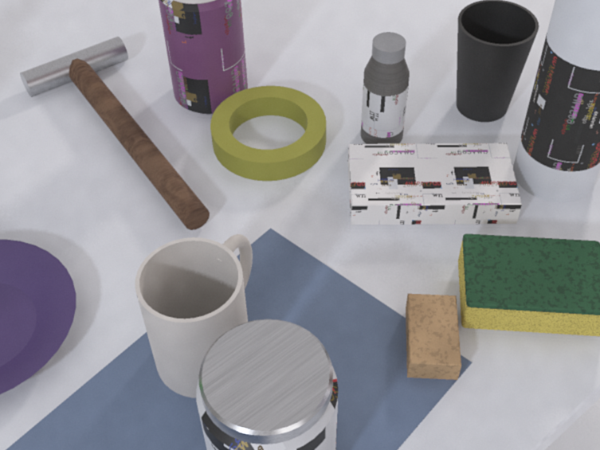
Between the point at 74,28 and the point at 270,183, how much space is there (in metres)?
0.34

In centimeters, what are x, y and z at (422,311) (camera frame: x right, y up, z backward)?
(9.6, -6.8, -64.0)

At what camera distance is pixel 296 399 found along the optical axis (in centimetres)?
48.6

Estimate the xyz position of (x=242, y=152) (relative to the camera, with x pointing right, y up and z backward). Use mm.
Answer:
(-53, 67, -762)

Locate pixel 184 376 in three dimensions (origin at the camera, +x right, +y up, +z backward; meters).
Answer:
(-0.084, -0.110, -0.595)

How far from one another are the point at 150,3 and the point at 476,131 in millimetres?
421

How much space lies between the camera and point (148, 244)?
0.72 metres

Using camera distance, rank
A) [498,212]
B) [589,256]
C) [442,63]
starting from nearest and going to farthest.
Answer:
[589,256], [498,212], [442,63]

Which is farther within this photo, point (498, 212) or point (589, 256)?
point (498, 212)

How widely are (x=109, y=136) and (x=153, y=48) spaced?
14.6 cm

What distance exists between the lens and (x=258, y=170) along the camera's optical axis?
760 mm

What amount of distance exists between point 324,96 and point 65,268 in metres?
0.33

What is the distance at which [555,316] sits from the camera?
632mm

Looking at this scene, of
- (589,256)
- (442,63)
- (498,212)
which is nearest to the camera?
(589,256)

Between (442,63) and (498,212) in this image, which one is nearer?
(498,212)

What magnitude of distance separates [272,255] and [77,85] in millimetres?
298

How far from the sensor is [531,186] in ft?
2.46

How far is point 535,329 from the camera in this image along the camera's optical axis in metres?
0.65

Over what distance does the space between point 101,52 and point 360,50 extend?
27.9 centimetres

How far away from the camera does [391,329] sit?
0.66 meters

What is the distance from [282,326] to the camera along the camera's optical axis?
52.1 cm

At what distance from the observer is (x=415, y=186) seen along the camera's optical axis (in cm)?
72.5
